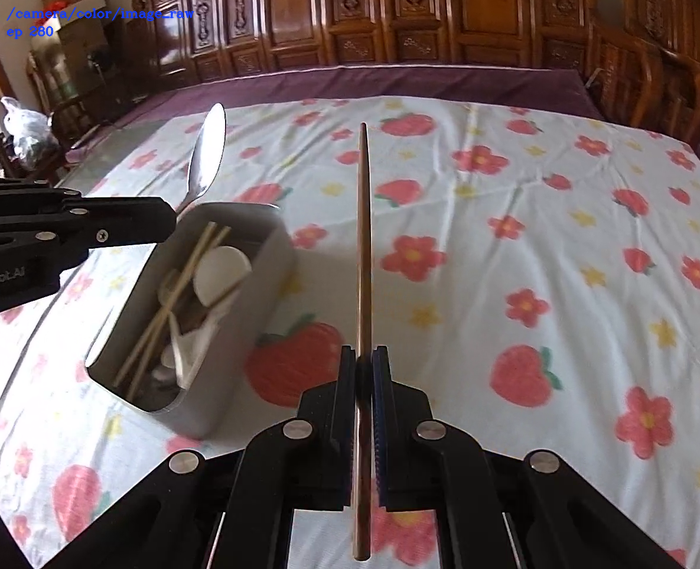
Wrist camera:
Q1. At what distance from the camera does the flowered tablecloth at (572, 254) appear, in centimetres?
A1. 29.1 centimetres

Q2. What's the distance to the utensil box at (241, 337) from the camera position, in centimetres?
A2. 27.1 centimetres

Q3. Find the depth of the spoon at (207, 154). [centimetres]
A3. 15.0 centimetres

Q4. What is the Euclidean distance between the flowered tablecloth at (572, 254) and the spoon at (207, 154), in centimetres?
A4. 30.7 centimetres

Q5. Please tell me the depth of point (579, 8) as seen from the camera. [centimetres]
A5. 69.1 centimetres

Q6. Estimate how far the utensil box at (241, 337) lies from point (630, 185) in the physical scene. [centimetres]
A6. 45.9 centimetres

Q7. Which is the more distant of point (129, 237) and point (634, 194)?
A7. point (634, 194)

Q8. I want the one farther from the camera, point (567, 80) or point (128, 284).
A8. point (567, 80)

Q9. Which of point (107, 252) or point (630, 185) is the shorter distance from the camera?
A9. point (630, 185)

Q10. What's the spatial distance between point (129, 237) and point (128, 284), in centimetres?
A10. 30.0 centimetres

